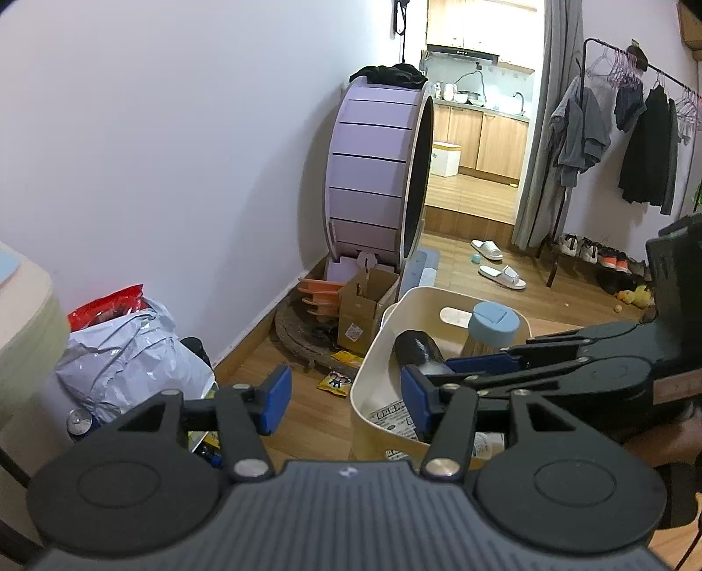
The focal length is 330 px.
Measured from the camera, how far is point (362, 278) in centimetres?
107.1

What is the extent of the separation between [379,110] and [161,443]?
1.093m

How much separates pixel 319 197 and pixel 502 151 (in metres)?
2.480

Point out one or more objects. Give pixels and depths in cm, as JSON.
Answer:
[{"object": "floor", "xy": [307, 417], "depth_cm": 88.3}, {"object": "grey bag", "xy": [127, 365], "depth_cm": 42.7}]

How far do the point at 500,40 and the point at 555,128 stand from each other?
2176mm

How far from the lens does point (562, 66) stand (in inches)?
46.78

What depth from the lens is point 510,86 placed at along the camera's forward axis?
107.56 inches

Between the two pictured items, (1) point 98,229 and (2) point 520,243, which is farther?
(2) point 520,243

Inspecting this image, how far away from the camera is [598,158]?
1.176 metres

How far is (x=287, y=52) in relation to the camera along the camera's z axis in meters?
0.775

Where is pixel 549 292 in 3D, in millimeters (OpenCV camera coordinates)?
(1065, -12, 1483)

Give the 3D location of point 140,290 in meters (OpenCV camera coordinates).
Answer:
(-0.390, -0.009, 0.526)

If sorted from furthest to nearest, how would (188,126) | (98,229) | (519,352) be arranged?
(188,126) → (98,229) → (519,352)

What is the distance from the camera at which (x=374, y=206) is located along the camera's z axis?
1.015 m

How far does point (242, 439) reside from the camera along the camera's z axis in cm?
7.1

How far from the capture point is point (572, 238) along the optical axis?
59.63 inches

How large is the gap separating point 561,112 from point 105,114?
5.909ft
